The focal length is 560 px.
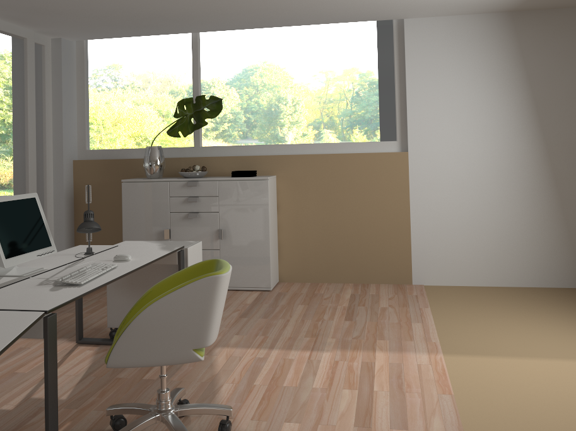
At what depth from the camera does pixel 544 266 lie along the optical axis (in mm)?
5365

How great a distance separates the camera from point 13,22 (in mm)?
5029

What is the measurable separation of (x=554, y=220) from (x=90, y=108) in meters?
4.94

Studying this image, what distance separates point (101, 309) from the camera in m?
5.01

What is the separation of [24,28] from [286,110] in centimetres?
273

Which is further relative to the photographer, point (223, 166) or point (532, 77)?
point (223, 166)

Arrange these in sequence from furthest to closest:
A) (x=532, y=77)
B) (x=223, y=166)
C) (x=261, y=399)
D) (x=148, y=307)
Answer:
(x=223, y=166)
(x=532, y=77)
(x=261, y=399)
(x=148, y=307)

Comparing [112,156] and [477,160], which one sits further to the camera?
[112,156]

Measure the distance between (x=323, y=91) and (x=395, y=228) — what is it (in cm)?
156

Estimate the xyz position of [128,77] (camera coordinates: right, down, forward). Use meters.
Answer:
(-1.77, -1.52, 5.99)

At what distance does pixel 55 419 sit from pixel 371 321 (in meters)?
2.57

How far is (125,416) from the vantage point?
9.89 feet

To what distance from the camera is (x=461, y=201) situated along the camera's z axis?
5424mm

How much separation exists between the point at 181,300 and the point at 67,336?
7.22 ft

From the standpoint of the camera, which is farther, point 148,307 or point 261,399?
point 261,399

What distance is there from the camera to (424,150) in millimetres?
5418

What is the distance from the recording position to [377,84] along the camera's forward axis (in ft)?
18.1

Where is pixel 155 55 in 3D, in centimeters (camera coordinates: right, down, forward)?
(-145, -175, 590)

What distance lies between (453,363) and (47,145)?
14.8 feet

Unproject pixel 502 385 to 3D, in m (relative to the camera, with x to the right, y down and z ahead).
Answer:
(1.19, 0.94, 3.27)

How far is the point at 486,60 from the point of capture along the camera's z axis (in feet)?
17.1

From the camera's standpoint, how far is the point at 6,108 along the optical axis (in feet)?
16.8

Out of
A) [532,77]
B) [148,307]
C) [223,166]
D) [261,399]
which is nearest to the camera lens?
[148,307]
